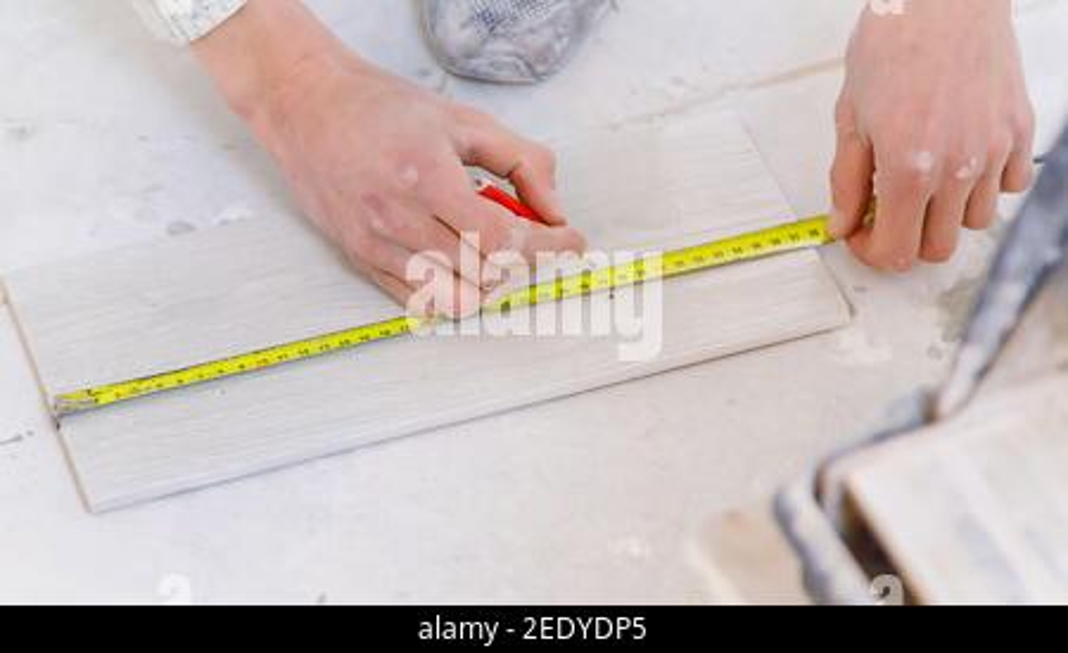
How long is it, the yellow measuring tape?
About 39.0 cm
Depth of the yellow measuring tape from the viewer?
About 90.7 cm
